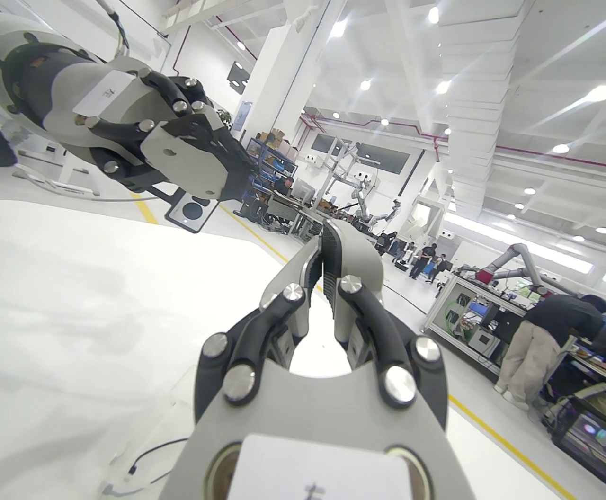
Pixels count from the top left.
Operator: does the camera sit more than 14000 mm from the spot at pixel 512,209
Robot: No.
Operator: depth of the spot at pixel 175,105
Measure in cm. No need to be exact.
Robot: Around 13 cm.
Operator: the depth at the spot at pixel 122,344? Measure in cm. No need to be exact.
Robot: About 26 cm from the camera.
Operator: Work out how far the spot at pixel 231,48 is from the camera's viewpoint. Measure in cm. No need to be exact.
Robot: 608 cm.
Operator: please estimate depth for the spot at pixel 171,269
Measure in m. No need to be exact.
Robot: Close to 0.44 m.
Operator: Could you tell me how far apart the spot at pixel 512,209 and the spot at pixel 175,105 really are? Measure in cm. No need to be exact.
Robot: Straight line: 792 cm.
